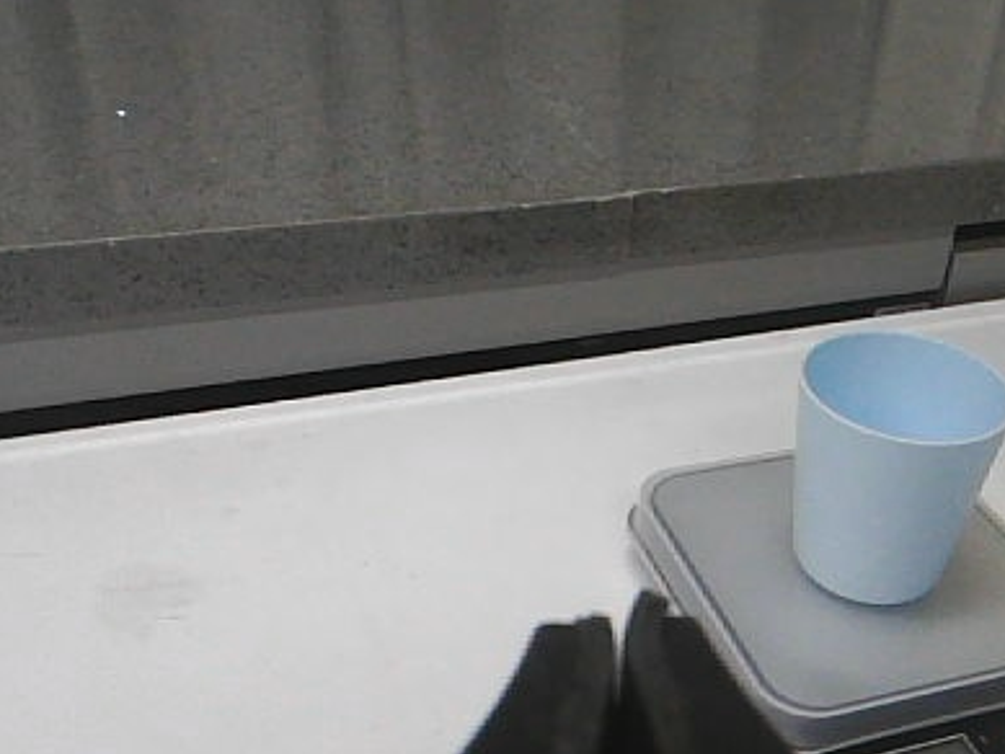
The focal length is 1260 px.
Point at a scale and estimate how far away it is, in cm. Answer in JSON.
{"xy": [926, 652], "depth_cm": 45.8}
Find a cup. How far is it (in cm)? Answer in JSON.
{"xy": [897, 471], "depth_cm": 42.9}
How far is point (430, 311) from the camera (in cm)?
64.2
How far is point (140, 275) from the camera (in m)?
0.569
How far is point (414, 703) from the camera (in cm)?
46.7
